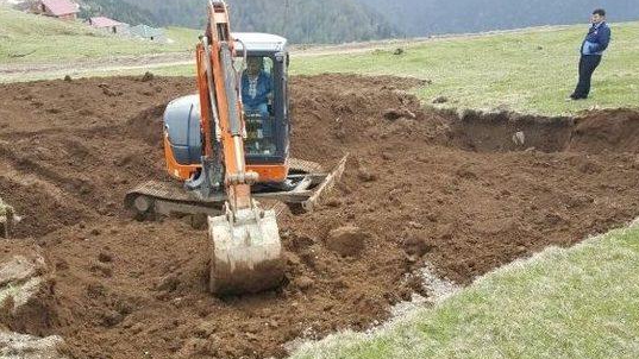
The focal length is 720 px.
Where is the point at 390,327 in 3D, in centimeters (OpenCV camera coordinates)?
(74, 154, 747)

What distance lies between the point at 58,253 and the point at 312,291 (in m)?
3.90

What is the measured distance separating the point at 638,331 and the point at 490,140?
10.1m

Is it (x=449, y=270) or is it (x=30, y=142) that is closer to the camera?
(x=449, y=270)

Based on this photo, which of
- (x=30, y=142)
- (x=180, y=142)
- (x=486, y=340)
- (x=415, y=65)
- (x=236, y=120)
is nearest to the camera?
(x=486, y=340)

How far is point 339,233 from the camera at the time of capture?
9691 millimetres

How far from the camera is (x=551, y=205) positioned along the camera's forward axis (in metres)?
11.6

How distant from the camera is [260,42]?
11.5 m

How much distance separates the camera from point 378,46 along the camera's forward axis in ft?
138

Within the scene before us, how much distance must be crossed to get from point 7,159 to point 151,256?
6280 mm

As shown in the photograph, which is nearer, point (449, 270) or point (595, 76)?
point (449, 270)

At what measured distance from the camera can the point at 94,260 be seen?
9.76m

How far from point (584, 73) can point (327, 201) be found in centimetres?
865

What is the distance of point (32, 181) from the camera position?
44.0ft

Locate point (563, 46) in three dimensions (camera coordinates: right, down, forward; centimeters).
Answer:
(1067, -581, 3135)

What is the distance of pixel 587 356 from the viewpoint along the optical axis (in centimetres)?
692

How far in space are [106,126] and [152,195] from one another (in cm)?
598

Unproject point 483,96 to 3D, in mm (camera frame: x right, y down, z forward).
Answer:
(4271, -2151, 18680)

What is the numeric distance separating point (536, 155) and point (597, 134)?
1791mm

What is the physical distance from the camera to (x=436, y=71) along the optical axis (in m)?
25.7

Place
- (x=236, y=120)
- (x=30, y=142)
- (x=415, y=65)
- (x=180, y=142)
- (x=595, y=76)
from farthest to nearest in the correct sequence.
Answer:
(x=415, y=65) > (x=595, y=76) > (x=30, y=142) > (x=180, y=142) > (x=236, y=120)

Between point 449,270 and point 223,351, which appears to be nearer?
point 223,351

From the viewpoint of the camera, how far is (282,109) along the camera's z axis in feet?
38.6
